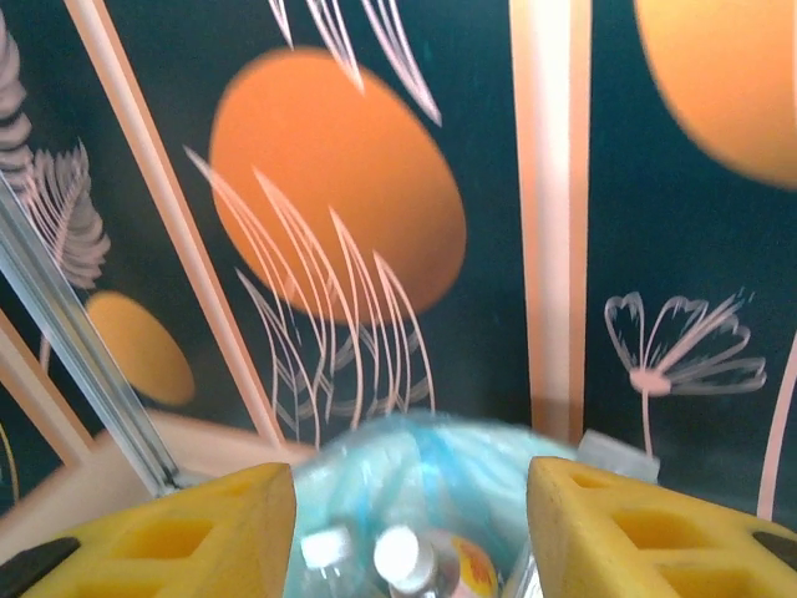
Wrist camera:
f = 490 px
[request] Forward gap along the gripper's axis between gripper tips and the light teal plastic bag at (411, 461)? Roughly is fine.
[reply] Estimated 18 centimeters.
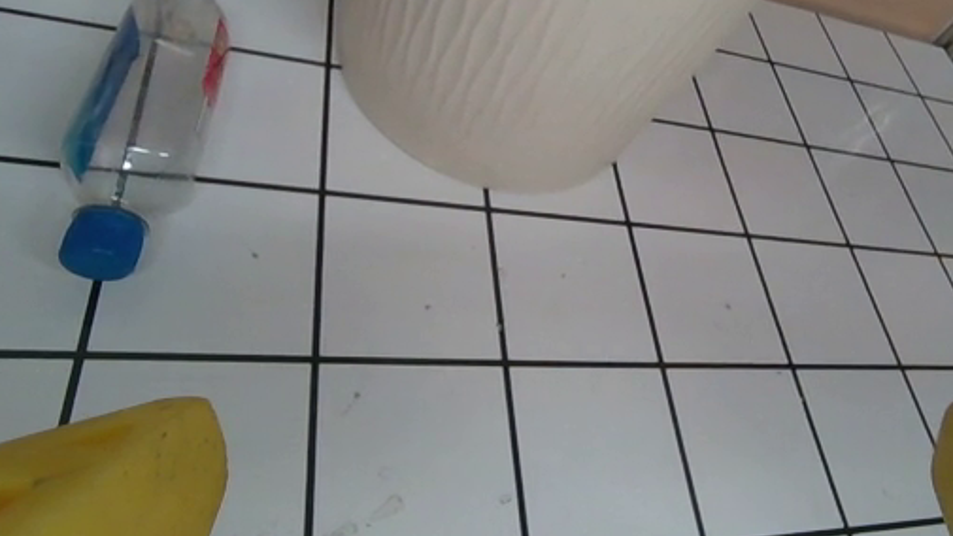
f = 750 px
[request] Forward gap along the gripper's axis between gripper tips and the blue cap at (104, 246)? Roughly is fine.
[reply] Estimated 20 centimeters.
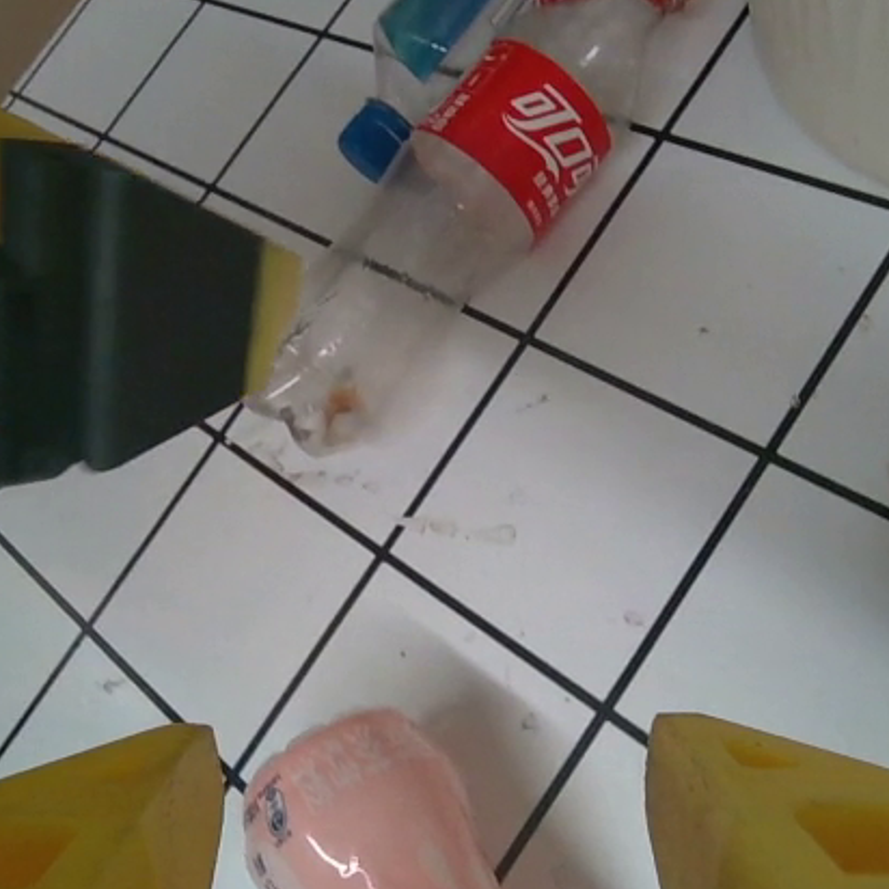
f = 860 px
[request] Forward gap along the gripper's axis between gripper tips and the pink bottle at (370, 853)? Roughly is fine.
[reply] Estimated 8 centimeters.
